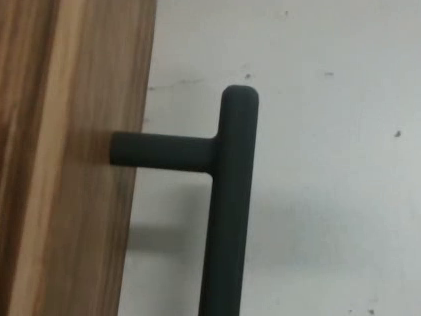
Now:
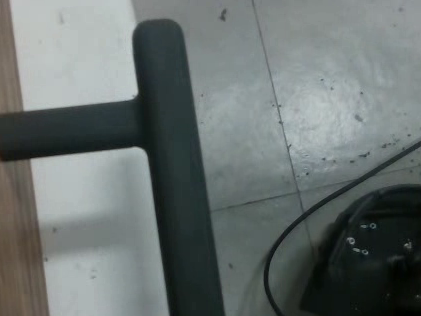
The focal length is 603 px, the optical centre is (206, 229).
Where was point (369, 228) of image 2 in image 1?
out of view
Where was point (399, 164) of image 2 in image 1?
out of view
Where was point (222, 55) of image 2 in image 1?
out of view
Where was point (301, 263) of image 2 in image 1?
out of view
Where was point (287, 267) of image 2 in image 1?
out of view
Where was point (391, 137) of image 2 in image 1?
out of view
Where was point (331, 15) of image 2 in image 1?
out of view
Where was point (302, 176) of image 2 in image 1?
out of view
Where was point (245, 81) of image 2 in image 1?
out of view
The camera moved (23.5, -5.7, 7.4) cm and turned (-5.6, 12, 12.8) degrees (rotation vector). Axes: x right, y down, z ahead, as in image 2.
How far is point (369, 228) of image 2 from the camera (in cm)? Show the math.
Match in image 1: out of view, so can't triangulate
Depth ≈ 64.8 cm
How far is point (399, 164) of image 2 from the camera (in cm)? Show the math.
Match in image 1: out of view, so can't triangulate
Depth ≈ 81.8 cm
